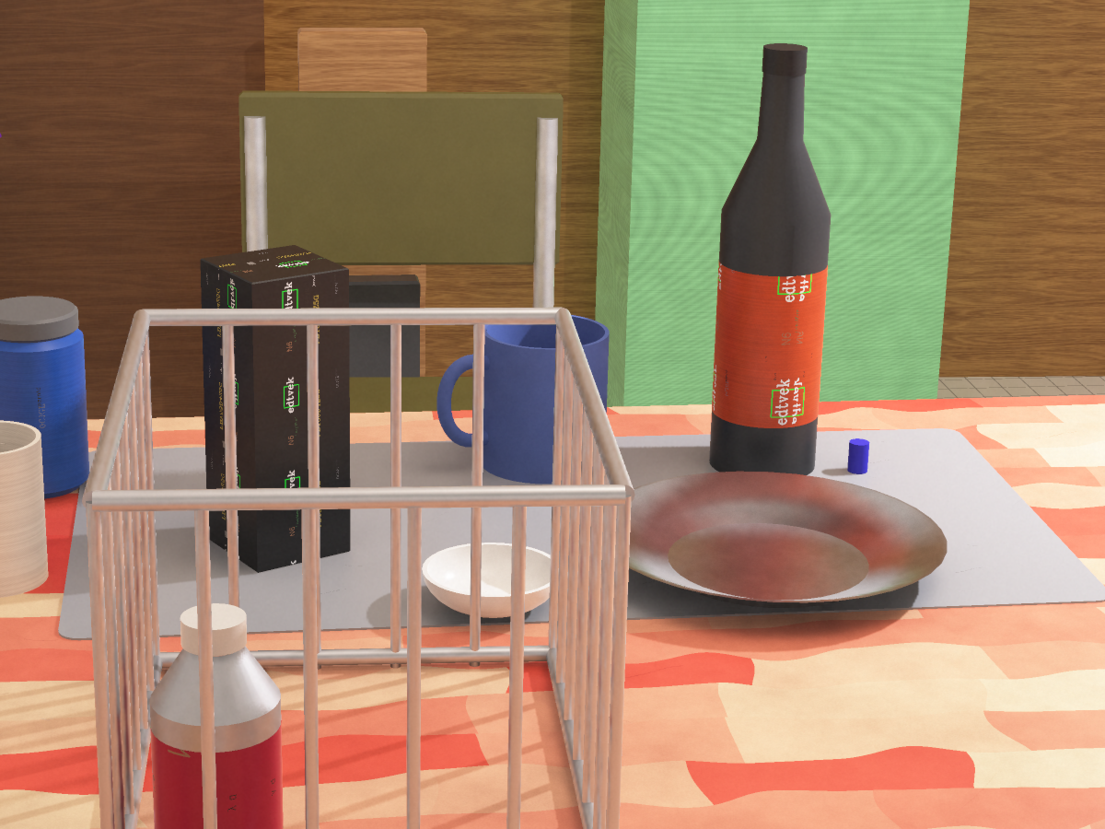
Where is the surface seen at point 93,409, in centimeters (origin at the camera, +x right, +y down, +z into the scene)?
(-75.0, -0.8, 371.0)

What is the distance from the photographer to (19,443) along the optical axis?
1.41 metres

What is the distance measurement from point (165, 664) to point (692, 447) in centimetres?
51.4

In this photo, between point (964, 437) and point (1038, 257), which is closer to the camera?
point (964, 437)

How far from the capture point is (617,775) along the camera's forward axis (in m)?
1.03

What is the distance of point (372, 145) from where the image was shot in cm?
296.2

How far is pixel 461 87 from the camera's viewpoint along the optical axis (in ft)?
14.36

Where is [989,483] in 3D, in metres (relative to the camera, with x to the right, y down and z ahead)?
(0.310, 0.049, 1.613)

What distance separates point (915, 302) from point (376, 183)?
1.46 meters

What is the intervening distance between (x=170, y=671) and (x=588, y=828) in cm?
22.2

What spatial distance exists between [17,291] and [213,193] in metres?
0.35

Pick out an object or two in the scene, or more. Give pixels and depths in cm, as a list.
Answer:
- mug [21, 510]: 137.6 cm
- bottle [772, 289]: 155.9 cm

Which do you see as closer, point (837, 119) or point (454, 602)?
point (454, 602)

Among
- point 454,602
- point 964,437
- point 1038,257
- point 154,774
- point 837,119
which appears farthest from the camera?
point 1038,257

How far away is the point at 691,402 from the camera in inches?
162.80

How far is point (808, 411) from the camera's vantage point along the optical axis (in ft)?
5.25

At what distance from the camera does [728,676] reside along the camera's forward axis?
4.275 feet

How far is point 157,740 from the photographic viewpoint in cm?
104.1
